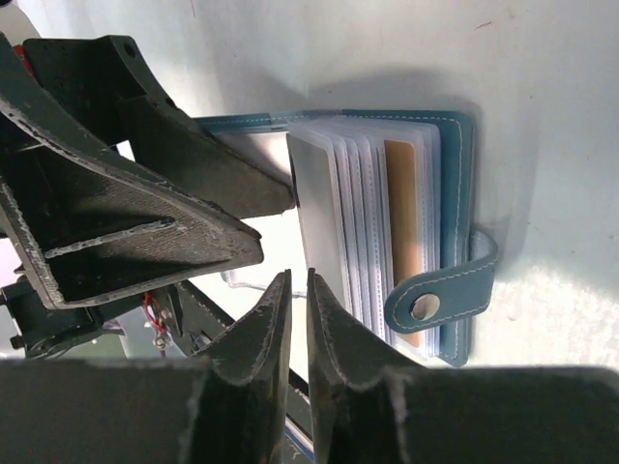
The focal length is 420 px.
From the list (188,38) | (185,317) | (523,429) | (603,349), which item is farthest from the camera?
(185,317)

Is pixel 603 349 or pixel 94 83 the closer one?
pixel 603 349

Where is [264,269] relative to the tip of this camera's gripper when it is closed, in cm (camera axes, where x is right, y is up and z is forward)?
(-2.6, -0.8, 13.1)

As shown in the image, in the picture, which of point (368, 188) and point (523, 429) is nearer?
point (523, 429)

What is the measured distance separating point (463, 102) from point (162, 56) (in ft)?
0.741

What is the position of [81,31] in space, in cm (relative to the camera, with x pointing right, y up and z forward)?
(-21.7, 19.1, 39.0)

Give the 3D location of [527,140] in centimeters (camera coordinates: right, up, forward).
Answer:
(6.5, 2.7, 12.6)

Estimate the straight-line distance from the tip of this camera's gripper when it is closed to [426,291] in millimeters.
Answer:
46

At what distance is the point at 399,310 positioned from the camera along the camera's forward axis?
12.3 centimetres

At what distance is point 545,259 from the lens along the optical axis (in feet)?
0.442

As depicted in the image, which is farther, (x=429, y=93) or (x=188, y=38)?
(x=188, y=38)

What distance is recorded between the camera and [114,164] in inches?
5.72

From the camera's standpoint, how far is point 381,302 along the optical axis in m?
0.159

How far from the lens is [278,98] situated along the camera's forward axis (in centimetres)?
20.7

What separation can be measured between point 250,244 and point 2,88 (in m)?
0.096

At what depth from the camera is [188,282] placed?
0.428 m

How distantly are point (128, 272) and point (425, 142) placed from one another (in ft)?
0.403

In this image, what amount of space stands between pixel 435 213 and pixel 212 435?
0.418 feet

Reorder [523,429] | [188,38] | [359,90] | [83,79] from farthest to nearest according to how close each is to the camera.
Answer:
1. [188,38]
2. [83,79]
3. [359,90]
4. [523,429]

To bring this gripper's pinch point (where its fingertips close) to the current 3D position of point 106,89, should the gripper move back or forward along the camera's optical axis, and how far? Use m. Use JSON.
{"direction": "forward", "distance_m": 0.049}

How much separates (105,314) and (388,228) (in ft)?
1.427

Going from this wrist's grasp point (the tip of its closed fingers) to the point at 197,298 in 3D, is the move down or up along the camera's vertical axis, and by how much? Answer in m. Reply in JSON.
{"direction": "down", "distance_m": 0.049}

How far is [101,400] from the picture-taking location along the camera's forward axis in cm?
3.1

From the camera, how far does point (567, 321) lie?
0.136m

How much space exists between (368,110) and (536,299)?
92 mm

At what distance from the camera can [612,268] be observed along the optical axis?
121 millimetres

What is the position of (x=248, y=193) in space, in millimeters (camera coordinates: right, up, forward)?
(-31, 19, 207)
